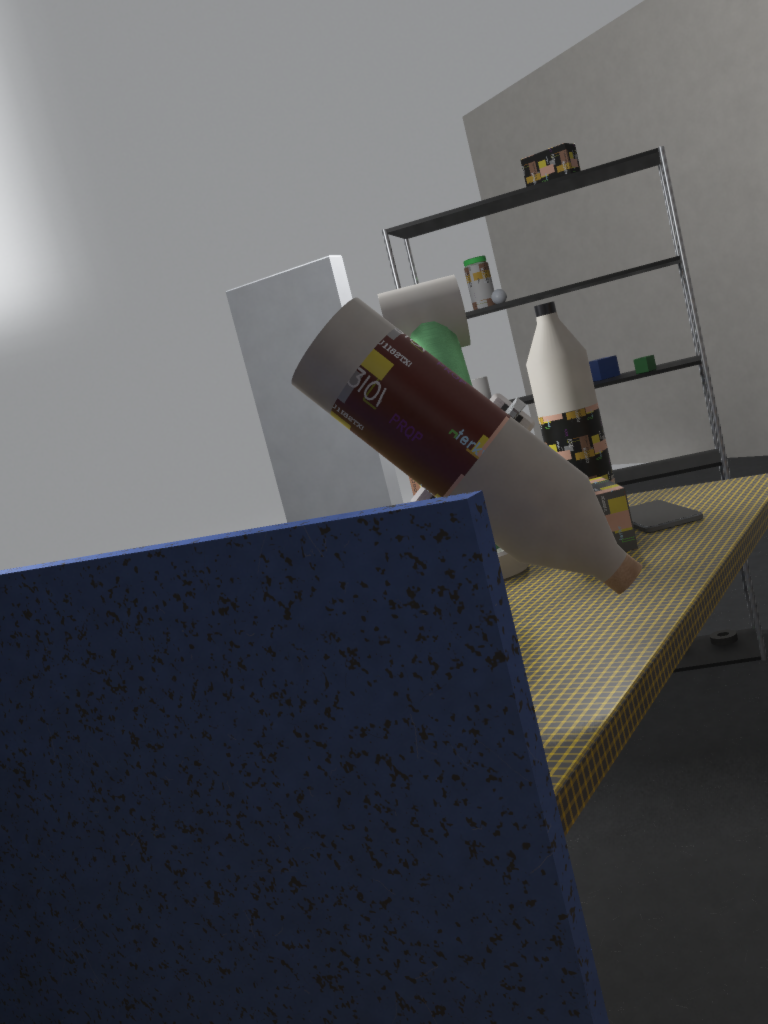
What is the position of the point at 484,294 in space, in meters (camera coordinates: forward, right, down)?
(2.627, 0.271, -0.586)

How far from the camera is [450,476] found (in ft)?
2.462

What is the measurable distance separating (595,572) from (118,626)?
0.366 metres

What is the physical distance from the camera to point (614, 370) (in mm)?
2580

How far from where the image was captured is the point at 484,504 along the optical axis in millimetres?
542

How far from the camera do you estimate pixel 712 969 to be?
1394 mm

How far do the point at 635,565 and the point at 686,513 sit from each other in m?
0.496

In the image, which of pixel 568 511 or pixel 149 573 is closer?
pixel 149 573

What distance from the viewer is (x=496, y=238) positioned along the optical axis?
22.137ft

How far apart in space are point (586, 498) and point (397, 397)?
165 millimetres

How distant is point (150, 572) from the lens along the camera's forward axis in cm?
66.0

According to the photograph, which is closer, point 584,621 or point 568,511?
point 568,511

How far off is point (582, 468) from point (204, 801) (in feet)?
2.816

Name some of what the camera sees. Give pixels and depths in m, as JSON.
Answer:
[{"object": "bottle", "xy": [459, 444], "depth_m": 0.742}]

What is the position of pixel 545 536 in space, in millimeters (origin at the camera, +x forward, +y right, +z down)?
(743, 123, 19)

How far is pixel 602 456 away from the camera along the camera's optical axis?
4.599ft

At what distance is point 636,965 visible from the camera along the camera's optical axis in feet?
4.735
